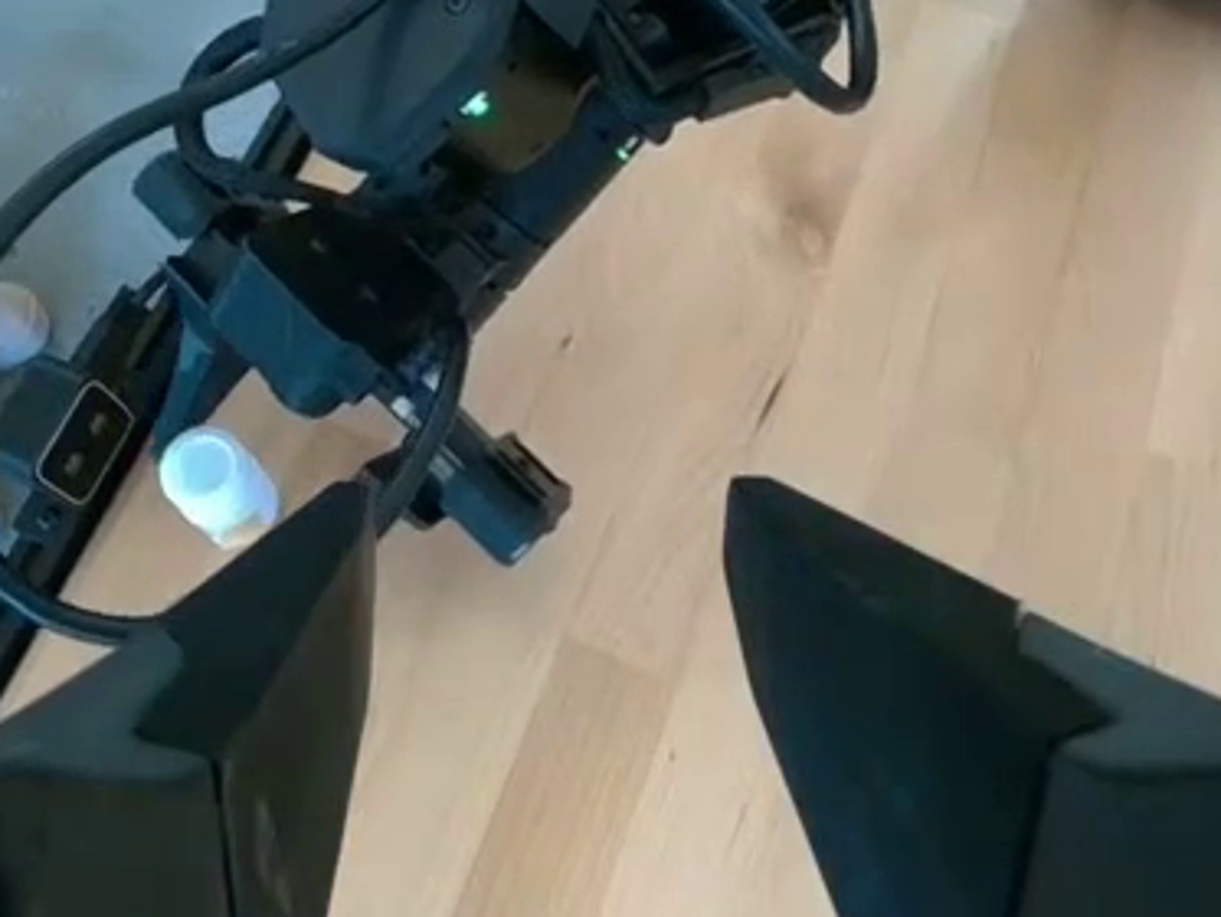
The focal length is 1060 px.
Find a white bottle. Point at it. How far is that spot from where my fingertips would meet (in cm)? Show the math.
Where the fingertips would meet: at (571, 523), depth ≈ 10.9 cm
White bottle: at (217, 486), depth ≈ 38.3 cm
Ahead = object depth - fingertip depth = 38.3 - 10.9 = 27.4 cm
Right of the fingertips ≈ -10.1 cm
Down from the fingertips ≈ 3.3 cm
Total distance = √(ahead² + right² + down²) = √(27.4² + (-10.1)² + 3.3²) = 29.4 cm
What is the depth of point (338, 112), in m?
0.270
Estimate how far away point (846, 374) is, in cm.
44.6
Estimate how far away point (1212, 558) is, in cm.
40.9
